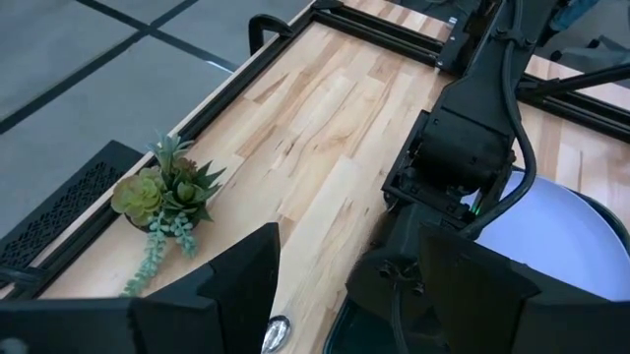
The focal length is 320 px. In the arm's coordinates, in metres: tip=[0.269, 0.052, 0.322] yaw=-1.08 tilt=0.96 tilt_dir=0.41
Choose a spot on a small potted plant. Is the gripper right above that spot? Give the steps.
Small potted plant: at (160, 197)
Going straight down, the gripper lands at: (295, 352)
Error right in the picture ≈ -0.178 m
Error up in the picture ≈ 0.157 m
Picture right, in the arm's axes = (cos(yaw), sin(yaw)) = (cos(-1.08), sin(-1.08)) = (0.471, -0.882)
Picture up, in the arm's axes = (-sin(yaw), cos(yaw)) = (0.882, 0.471)
Move = error right × picture right + error up × picture up = -0.178 × (0.471, -0.882) + 0.157 × (0.882, 0.471) = (0.055, 0.231) m
Goal = tip + move = (0.269, 0.052) + (0.055, 0.231) = (0.324, 0.283) m
Length of the move = √(0.055² + 0.231²) = 0.237 m
Lined up (within 0.02 m)? 0.237 ≥ 0.02, so no
